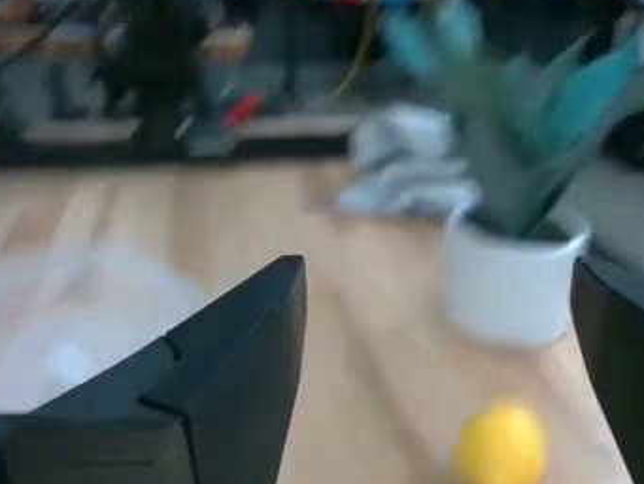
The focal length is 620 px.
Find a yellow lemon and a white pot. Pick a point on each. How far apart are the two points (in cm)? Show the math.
Yellow lemon: pixel (503, 443), depth ~ 29.6 cm
White pot: pixel (507, 275), depth ~ 41.1 cm
Offset across the image ~ 6.7 cm
Depth offset = 41.1 - 29.6 = 11.5 cm
Total distance = sqrt(offset across the image**2 + depth offset**2) = sqrt(6.7**2 + 11.5**2) = 13.3 cm
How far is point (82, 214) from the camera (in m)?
0.576
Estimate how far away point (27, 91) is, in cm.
242.1
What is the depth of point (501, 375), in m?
0.397
